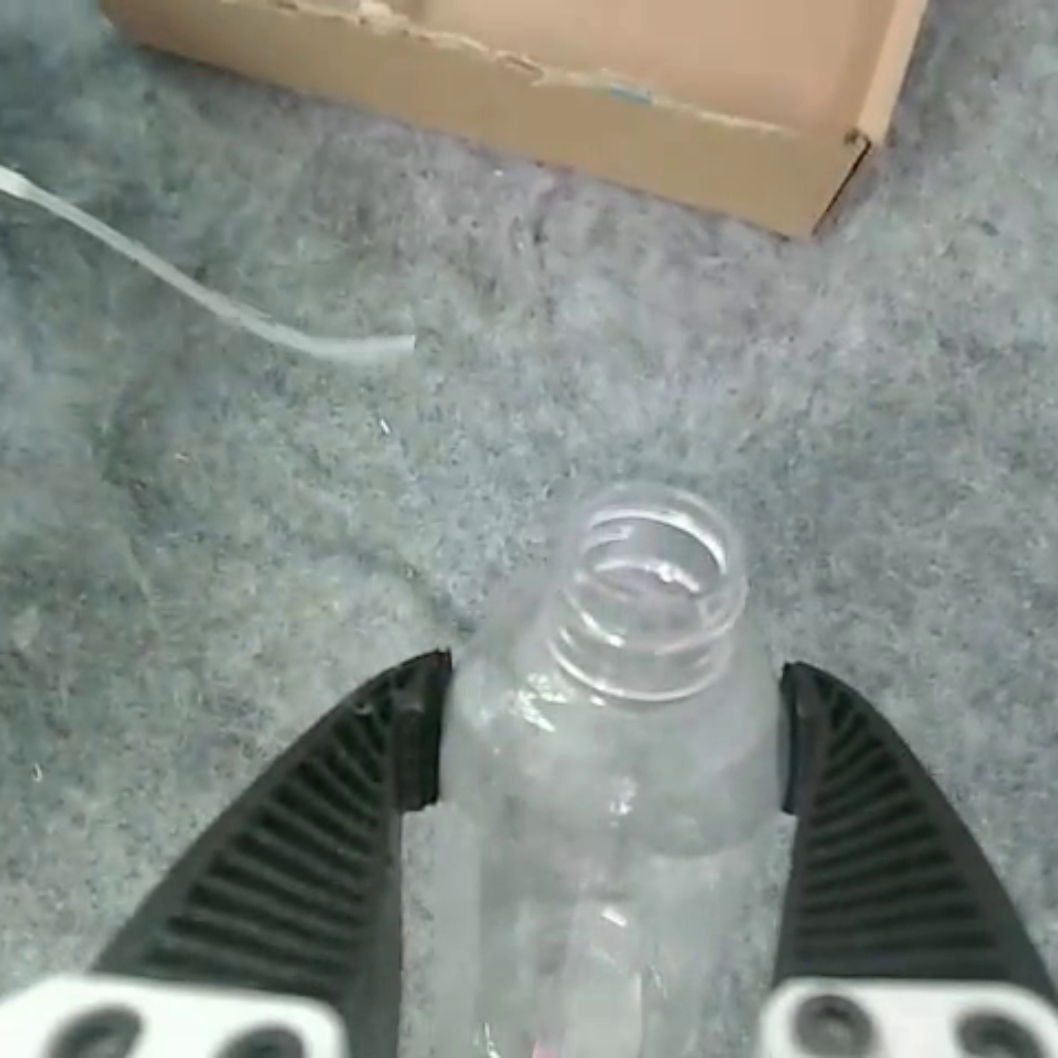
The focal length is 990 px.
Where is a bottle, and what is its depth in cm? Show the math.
Location: (609, 748)
Edge pixels: (441, 770), (781, 770)
Apparent size = 781 - 441 = 340 px
Physical size ~ 4.3 cm
Distance = focal length * physical size / apparent size = 990 * 4.3 / 340 = 12.5 cm
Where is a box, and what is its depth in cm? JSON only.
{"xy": [737, 144], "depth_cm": 17.4}
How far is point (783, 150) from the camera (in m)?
0.171
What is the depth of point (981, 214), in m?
0.208
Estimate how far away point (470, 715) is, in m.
0.126
